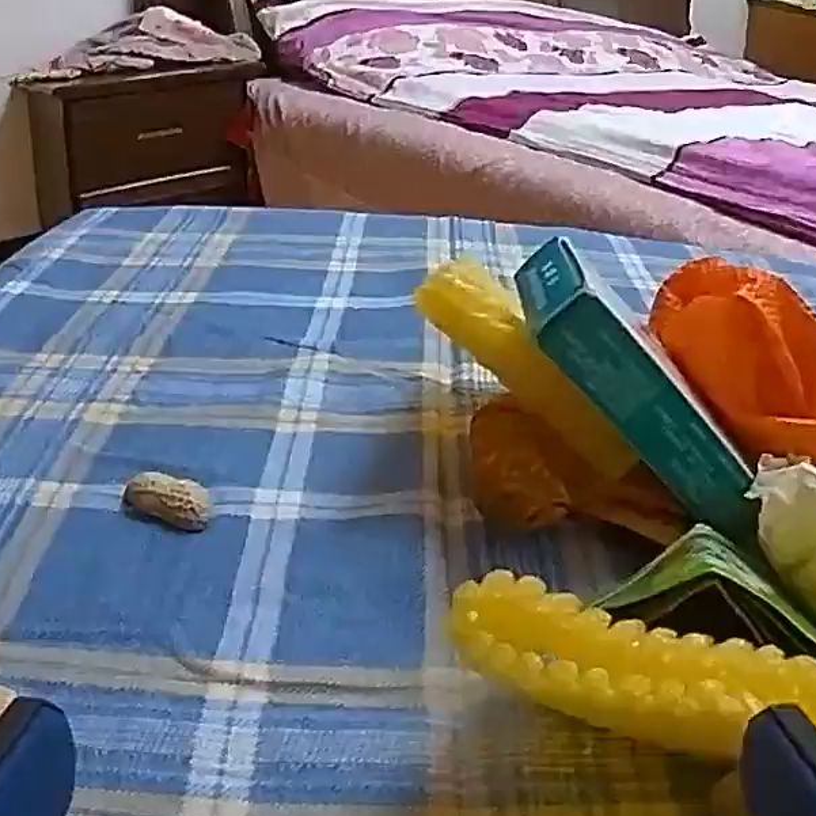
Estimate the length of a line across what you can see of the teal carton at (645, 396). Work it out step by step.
True size ~ 2.1 cm
Edges: (614, 424), (677, 368)
Apparent size = sqrt((677 - 614)**2 + (424 - 368)**2) = 84 px
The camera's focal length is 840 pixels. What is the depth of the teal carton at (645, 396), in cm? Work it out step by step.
Depth = focal length * true size / apparent size = 840 * 2.1 / 84 = 21.0 cm
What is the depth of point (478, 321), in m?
0.22
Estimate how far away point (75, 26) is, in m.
1.62
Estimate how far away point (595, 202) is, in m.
1.02
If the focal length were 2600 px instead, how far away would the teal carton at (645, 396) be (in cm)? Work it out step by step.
Depth = focal length * true size / apparent size = 2600 * 2.1 / 84 = 65.0 cm
